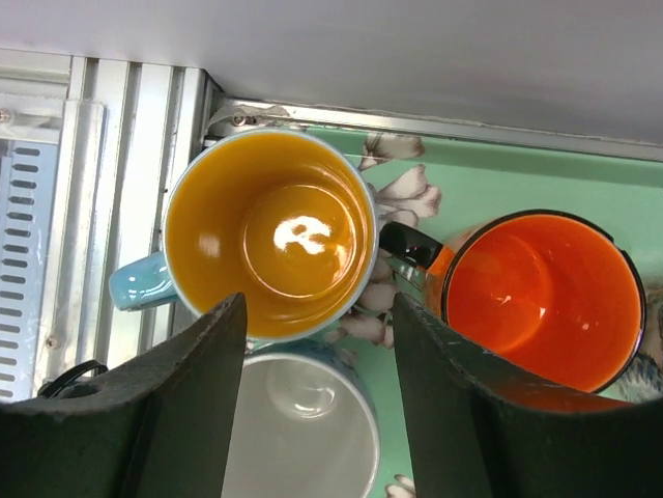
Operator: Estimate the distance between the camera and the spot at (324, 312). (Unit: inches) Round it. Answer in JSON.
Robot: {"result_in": 7}
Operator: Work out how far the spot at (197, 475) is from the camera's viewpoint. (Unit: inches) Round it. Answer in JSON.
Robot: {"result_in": 3}
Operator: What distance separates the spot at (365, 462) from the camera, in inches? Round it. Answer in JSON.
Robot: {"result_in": 8}
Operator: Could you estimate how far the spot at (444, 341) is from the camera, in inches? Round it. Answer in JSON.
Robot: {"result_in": 4}
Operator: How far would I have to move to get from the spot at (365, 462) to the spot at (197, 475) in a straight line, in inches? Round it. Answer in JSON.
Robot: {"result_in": 5}
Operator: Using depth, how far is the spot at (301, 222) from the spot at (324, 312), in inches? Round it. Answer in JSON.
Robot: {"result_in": 3}
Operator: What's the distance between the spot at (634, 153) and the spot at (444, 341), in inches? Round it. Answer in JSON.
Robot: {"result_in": 10}
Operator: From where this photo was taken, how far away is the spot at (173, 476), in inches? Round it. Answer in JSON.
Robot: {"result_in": 3}
